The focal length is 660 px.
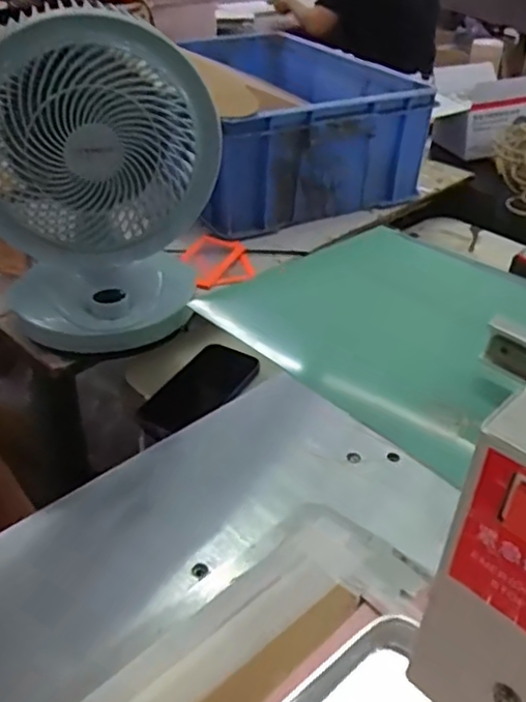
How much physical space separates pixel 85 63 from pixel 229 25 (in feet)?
4.920

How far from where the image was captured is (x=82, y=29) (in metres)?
0.520

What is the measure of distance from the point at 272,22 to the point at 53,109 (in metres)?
1.839

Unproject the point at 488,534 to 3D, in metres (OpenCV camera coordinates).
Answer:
(0.063, 0.051, 0.191)

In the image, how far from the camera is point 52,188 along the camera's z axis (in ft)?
1.901

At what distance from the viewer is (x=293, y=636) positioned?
1.262ft

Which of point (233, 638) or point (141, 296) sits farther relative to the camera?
point (141, 296)

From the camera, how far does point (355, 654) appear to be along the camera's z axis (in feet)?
1.154

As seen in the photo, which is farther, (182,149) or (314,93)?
(314,93)

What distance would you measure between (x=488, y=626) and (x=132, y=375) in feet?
1.884

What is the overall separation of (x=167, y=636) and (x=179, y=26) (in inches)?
59.48

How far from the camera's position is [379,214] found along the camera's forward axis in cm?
96.8

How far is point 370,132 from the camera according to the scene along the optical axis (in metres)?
0.884

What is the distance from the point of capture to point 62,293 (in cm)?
73.9

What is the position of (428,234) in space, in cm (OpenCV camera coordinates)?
(26.4, -18.7, 106.1)

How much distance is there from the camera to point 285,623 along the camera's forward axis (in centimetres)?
39.4

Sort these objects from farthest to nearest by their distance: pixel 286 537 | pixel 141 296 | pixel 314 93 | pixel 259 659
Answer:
pixel 314 93, pixel 141 296, pixel 286 537, pixel 259 659

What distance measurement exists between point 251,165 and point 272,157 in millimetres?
30

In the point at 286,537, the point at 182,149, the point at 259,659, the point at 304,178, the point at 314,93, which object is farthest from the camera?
the point at 314,93

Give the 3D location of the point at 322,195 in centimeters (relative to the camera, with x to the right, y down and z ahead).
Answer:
(8.3, -21.7, 91.6)

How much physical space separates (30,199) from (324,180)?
0.409 meters

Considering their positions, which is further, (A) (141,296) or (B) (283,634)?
(A) (141,296)

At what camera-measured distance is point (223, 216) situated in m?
0.858
